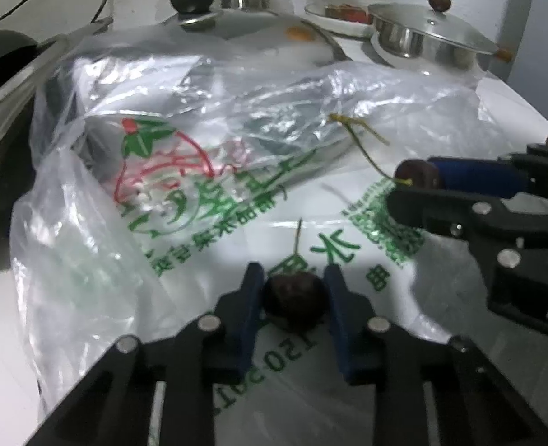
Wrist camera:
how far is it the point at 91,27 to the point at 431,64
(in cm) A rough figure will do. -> 45 cm.
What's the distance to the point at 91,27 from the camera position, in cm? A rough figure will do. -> 26 cm.
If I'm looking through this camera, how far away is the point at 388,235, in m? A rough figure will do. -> 0.14 m.
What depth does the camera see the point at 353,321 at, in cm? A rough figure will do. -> 8 cm.
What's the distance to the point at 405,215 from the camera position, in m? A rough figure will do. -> 0.11 m.
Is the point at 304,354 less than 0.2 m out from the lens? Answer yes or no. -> Yes.
